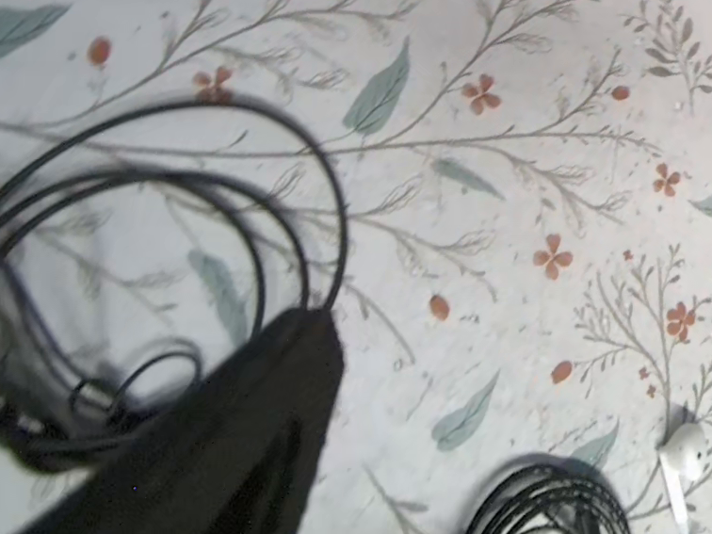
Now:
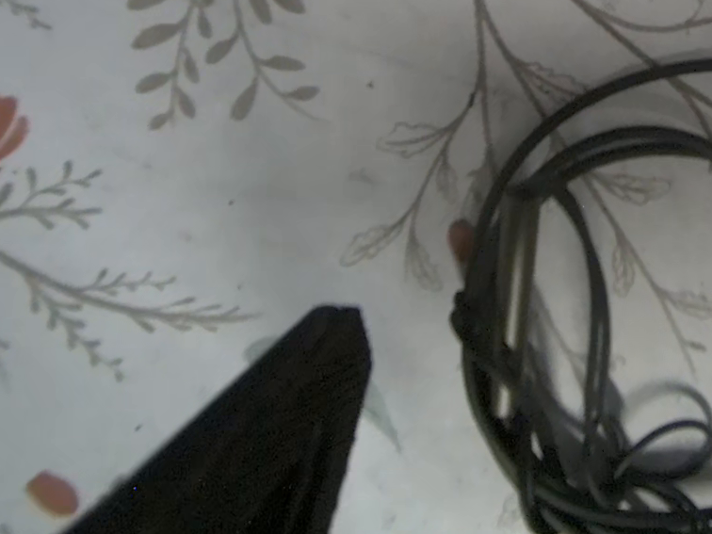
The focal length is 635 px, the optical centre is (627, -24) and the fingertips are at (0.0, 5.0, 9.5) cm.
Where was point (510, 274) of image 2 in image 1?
out of view
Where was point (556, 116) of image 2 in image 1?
out of view
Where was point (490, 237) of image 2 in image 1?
out of view
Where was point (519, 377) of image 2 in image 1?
[3, 381]
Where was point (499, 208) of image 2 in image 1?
out of view
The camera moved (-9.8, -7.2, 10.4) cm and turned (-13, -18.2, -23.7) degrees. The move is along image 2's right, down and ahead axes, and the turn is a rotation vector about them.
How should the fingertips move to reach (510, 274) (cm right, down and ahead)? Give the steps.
In image 1: out of view, so can't triangulate
Depth by eye ≈ 11.1 cm
Right of the camera ≈ -2.1 cm
Down from the camera ≈ 4.9 cm
Offset = (right, down, depth) - fingertips = (-2.1, 4.9, 11.1) - (0.0, 5.0, 9.5) = (-2.1, -0.1, 1.6) cm
Would the fingertips close on that exact spot? maybe
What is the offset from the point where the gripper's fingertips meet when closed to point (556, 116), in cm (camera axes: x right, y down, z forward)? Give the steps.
In image 1: out of view, so can't triangulate
Depth by eye ≈ 11.7 cm
Right of the camera ≈ -1.3 cm
Down from the camera ≈ 2.4 cm
Offset = (right, down, depth) - fingertips = (-1.3, 2.4, 11.7) - (0.0, 5.0, 9.5) = (-1.3, -2.6, 2.2) cm
Would the fingertips close on that exact spot? no
